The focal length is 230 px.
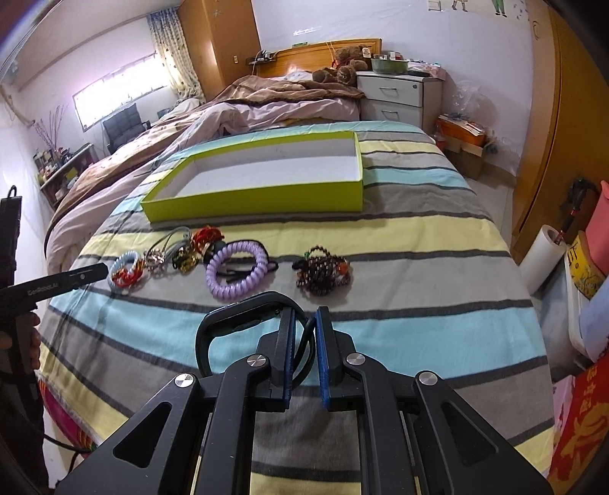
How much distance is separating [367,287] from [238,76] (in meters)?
2.663

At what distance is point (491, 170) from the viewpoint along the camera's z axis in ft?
3.635

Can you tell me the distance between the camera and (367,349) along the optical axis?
129 millimetres

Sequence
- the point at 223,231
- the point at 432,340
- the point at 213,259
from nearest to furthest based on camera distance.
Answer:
the point at 432,340 < the point at 213,259 < the point at 223,231

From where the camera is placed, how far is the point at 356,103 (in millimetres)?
1104

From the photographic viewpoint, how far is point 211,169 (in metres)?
0.358

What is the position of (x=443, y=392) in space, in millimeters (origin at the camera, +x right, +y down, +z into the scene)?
(43, 41, 53)

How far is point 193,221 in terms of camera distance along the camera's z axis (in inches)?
9.96

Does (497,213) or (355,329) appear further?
(497,213)

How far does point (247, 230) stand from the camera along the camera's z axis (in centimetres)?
22.7

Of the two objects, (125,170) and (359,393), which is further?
(125,170)

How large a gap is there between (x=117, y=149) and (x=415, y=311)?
285.0cm

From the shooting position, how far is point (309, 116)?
988 mm

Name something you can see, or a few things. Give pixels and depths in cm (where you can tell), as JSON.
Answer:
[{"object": "striped bedspread", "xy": [400, 236], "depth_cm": 18.9}, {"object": "green box", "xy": [263, 200], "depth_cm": 22.4}, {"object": "dark bead bracelet", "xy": [324, 272]}, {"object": "purple coil", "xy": [236, 274], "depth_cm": 18.5}, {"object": "black band", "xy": [236, 314]}]

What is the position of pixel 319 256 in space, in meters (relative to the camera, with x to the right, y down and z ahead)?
(0.012, 0.000, 0.166)

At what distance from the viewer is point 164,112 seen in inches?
83.30

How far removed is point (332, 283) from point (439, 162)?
256 mm

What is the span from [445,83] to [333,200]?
1.537m
